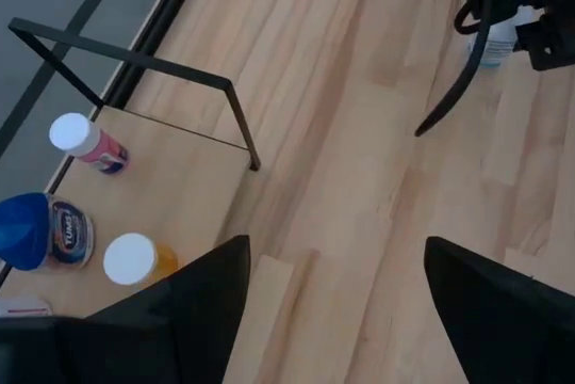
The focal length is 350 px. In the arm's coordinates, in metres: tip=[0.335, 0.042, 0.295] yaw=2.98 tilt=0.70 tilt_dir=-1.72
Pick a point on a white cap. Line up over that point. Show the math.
White cap: pixel (131, 256)
Going straight down, the gripper lands at: (325, 303)
Gap right in the picture ≈ -0.173 m
Gap up in the picture ≈ 0.034 m
Picture right, in the arm's axes = (cos(yaw), sin(yaw)) = (cos(2.98), sin(2.98)) = (-0.987, 0.161)
Picture up, in the arm's axes = (-sin(yaw), cos(yaw)) = (-0.161, -0.987)
Move = gap right × picture right + gap up × picture up = -0.173 × (-0.987, 0.161) + 0.034 × (-0.161, -0.987) = (0.165, -0.061) m
New position = tip + move = (0.335, 0.042) + (0.165, -0.061) = (0.500, -0.019) m
Distance to move = √(0.165² + (-0.061)²) = 0.176 m
Lined up already (within 0.02 m)? 0.176 ≥ 0.02, so no
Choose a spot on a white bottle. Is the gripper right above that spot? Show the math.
White bottle: pixel (19, 307)
Going straight down, the gripper lands at: (325, 303)
Gap right in the picture ≈ -0.286 m
Gap up in the picture ≈ -0.009 m
Picture right, in the arm's axes = (cos(yaw), sin(yaw)) = (cos(2.98), sin(2.98)) = (-0.987, 0.161)
Picture up, in the arm's axes = (-sin(yaw), cos(yaw)) = (-0.161, -0.987)
Move = gap right × picture right + gap up × picture up = -0.286 × (-0.987, 0.161) + (-0.009) × (-0.161, -0.987) = (0.284, -0.037) m
New position = tip + move = (0.335, 0.042) + (0.284, -0.037) = (0.619, 0.005) m
Distance to move = √(0.284² + (-0.037)²) = 0.286 m
Lined up (within 0.02 m)? 0.286 ≥ 0.02, so no
